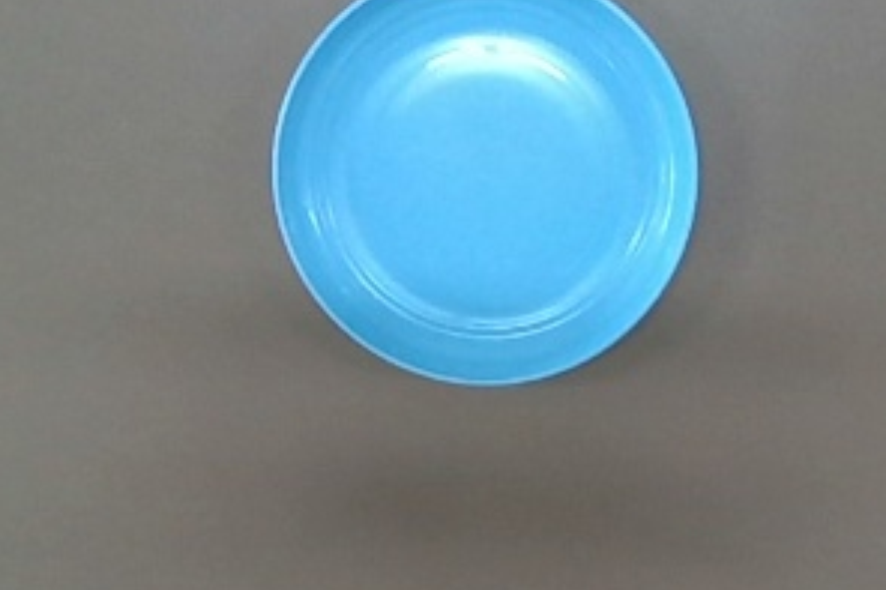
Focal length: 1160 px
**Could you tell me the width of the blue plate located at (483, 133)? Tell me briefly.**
The blue plate located at (483, 133) is approximately 0.196m in width.

